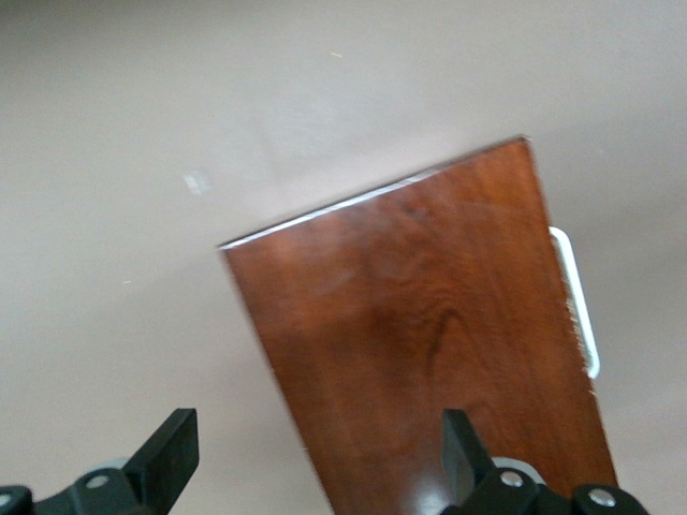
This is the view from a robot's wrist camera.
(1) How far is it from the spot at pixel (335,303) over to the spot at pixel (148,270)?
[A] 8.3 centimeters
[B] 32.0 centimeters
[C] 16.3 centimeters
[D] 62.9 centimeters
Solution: [B] 32.0 centimeters
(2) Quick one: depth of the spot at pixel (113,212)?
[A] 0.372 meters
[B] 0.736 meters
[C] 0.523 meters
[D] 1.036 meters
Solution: [C] 0.523 meters
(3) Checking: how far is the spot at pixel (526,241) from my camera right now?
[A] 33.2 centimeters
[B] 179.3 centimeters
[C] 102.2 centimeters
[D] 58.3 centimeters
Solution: [A] 33.2 centimeters
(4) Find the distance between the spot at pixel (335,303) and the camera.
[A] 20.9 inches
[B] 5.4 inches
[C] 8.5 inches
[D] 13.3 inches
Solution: [D] 13.3 inches
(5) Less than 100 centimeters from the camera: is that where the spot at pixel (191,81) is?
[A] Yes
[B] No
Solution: [A] Yes
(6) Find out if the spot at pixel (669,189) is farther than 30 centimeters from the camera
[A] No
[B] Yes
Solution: [B] Yes
